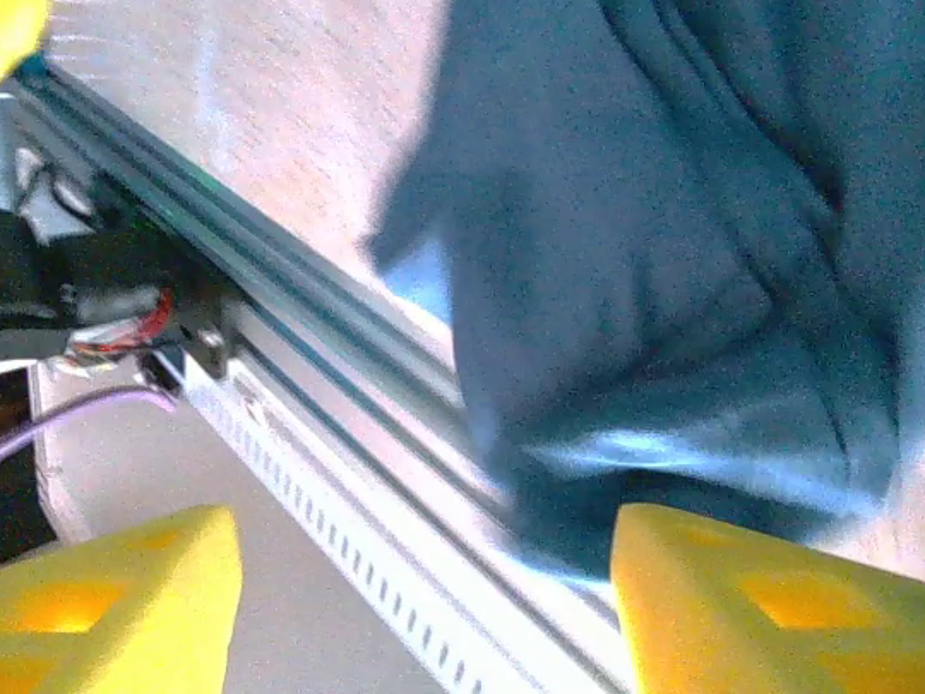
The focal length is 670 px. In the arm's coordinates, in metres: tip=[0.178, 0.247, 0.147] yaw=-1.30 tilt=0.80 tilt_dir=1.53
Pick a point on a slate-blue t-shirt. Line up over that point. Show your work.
Slate-blue t-shirt: pixel (687, 215)
Going straight down, the gripper lands at: (743, 341)
Error right in the picture: about -0.018 m
Error up in the picture: about 0.031 m
Picture right, in the arm's axes = (cos(yaw), sin(yaw)) = (cos(-1.30), sin(-1.30)) = (0.267, -0.964)
Picture up, in the arm's axes = (-sin(yaw), cos(yaw)) = (0.964, 0.267)
Move = error right * picture right + error up * picture up = -0.018 * (0.267, -0.964) + 0.031 * (0.964, 0.267) = (0.025, 0.026) m
Target = tip + move = (0.178, 0.247) + (0.025, 0.026) = (0.203, 0.273) m
Distance to move = sqrt(0.025^2 + 0.026^2) = 0.036 m
Lined up before the move (within 0.02 m)? 0.036 >= 0.02, so no
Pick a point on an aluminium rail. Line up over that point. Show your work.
Aluminium rail: pixel (310, 335)
Going straight down, the gripper lands at: (743, 341)
Error right in the picture: about -0.220 m
Error up in the picture: about -0.050 m
Picture right, in the arm's axes = (cos(yaw), sin(yaw)) = (cos(-1.30), sin(-1.30)) = (0.267, -0.964)
Picture up, in the arm's axes = (-sin(yaw), cos(yaw)) = (0.964, 0.267)
Move = error right * picture right + error up * picture up = -0.220 * (0.267, -0.964) + (-0.050) * (0.964, 0.267) = (-0.107, 0.199) m
Target = tip + move = (0.178, 0.247) + (-0.107, 0.199) = (0.071, 0.446) m
Distance to move = sqrt((-0.107)^2 + 0.199^2) = 0.226 m
Lined up before the move (within 0.02 m)? 0.226 >= 0.02, so no
